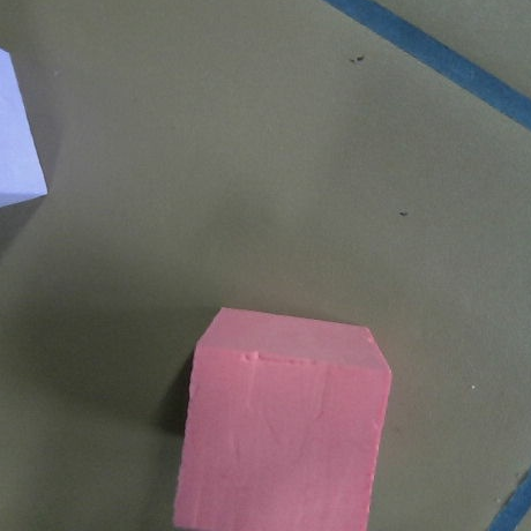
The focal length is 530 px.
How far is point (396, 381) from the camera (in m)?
0.23
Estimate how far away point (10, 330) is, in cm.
23.0
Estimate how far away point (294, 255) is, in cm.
22.3
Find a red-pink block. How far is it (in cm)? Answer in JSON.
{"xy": [285, 414], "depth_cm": 16.7}
